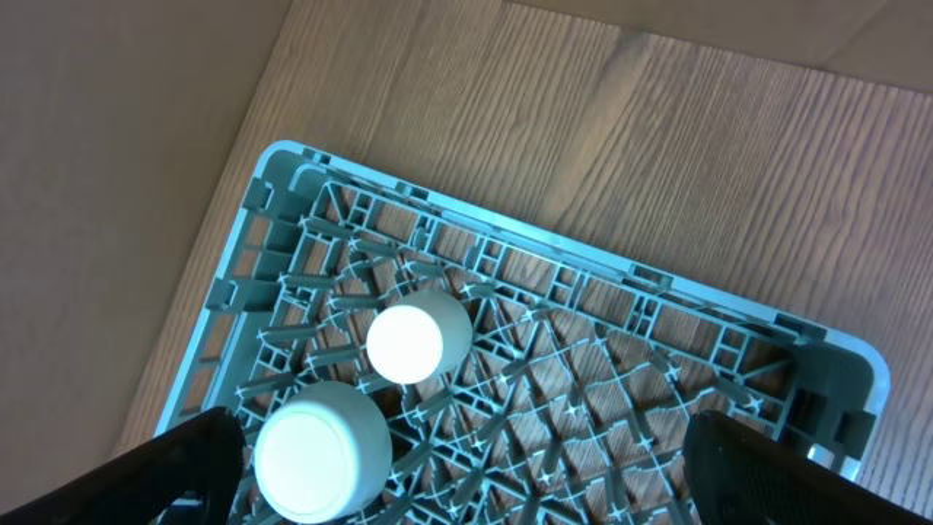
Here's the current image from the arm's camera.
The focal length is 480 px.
Query: how much sideways and how much vertical for the gripper to target the white cup at [322, 452]
Reply in plain English.
Result: 114 millimeters to the left and 227 millimeters down to line up with the white cup at [322, 452].
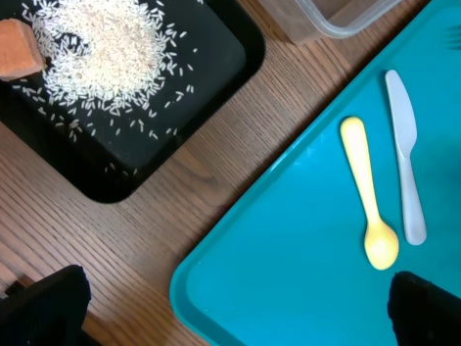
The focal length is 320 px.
Query: how much sideways and how much vertical for the gripper to target the orange cube at [2, 38]
Reply in plain English.
Result: 175 millimeters to the left and 57 millimeters up to line up with the orange cube at [2, 38].
